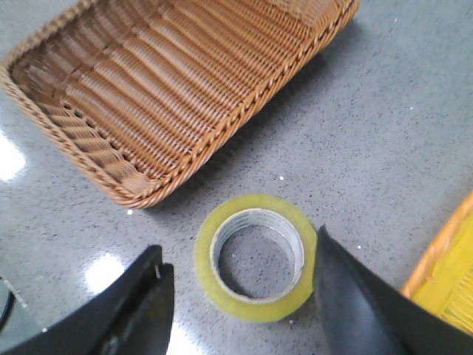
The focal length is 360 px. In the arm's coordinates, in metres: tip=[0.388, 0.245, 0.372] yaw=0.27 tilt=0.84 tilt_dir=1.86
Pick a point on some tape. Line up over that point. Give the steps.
Tape: pixel (268, 211)
Spot straight below the gripper: (248, 323)
Offset right in the picture ≈ 0.021 m
Offset up in the picture ≈ 0.093 m
Picture right, in the arm's axes = (cos(yaw), sin(yaw)) = (cos(0.27), sin(0.27)) = (0.964, 0.267)
Picture up, in the arm's axes = (-sin(yaw), cos(yaw)) = (-0.267, 0.964)
Move = offset right * picture right + offset up * picture up = 0.021 * (0.964, 0.267) + 0.093 * (-0.267, 0.964) = (-0.005, 0.095) m
Goal = tip + move = (0.388, 0.245) + (-0.005, 0.095) = (0.383, 0.340) m
Distance to move = sqrt((-0.005)^2 + 0.095^2) = 0.095 m
Lined up to begin with (within 0.02 m)? 0.095 >= 0.02, so no
